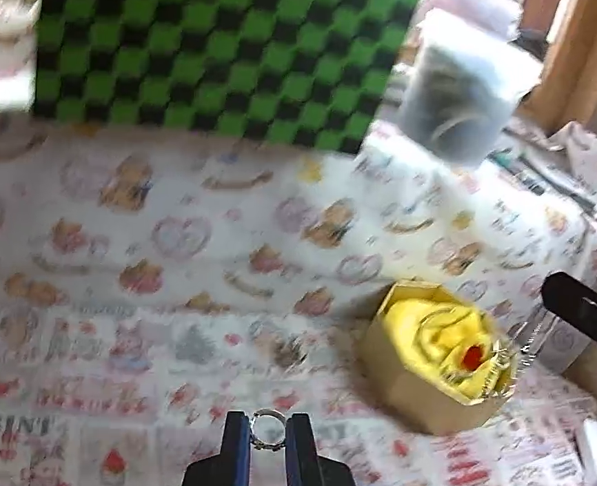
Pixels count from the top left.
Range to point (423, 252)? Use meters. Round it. 0.32 meters
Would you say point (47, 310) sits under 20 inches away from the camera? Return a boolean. True
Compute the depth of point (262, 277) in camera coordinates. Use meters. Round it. 0.29 meters
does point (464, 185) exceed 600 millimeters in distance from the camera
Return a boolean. False
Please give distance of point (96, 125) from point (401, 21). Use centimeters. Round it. 16 centimeters
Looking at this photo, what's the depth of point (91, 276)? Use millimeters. 251 millimeters
